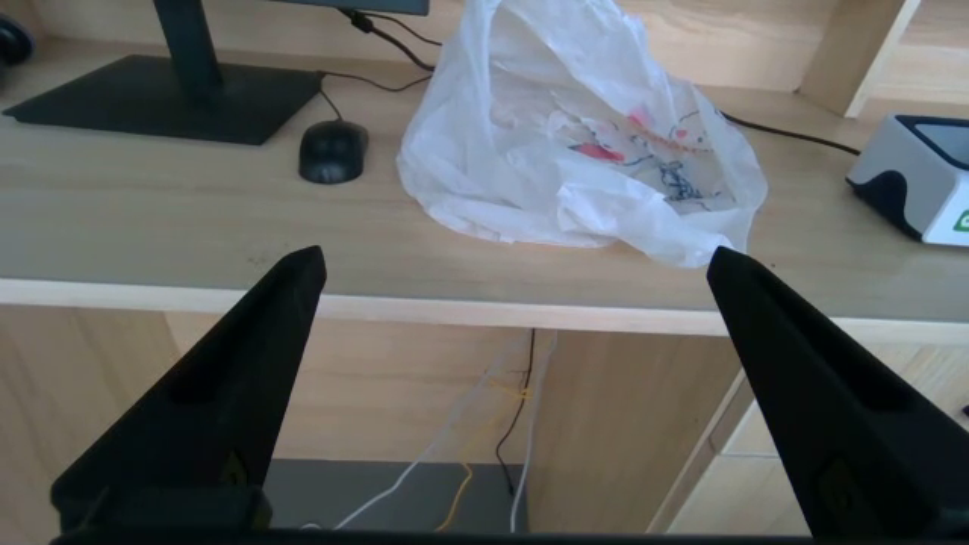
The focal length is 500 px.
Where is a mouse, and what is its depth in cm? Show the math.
Pixel: (333, 147)
Opposite edges: (300, 146), (364, 158)
Size in pixels = √((364 - 300)² + (158 - 146)²) = 65 px
Actual size ≈ 5.0 cm
Distance from the camera = focal length × actual size / size in pixels = 500 × 5.0 / 65 = 38.5 cm
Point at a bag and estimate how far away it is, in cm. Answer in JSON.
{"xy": [582, 129], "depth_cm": 50.4}
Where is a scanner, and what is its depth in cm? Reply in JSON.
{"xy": [916, 173], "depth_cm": 39.0}
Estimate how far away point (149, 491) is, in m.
0.062
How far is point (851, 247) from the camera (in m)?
0.372
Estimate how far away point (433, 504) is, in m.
1.116
